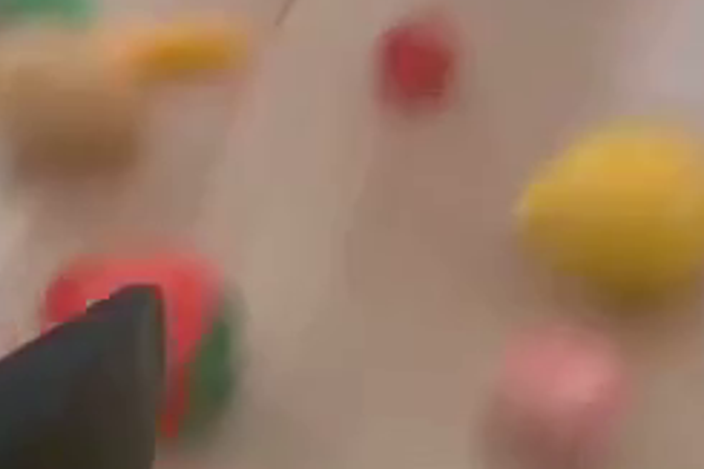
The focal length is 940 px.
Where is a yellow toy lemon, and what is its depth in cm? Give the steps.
Position in the image: (636, 208)
Edges: (573, 147), (696, 272)
Size in the image = √((696 - 573)² + (272 - 147)²) = 175 px
Real size ≈ 4.4 cm
Depth = focal length × real size / size in the image = 940 × 4.4 / 175 = 23.6 cm
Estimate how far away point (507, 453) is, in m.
0.225
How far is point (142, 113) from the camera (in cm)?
28.8
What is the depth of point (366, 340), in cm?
24.8
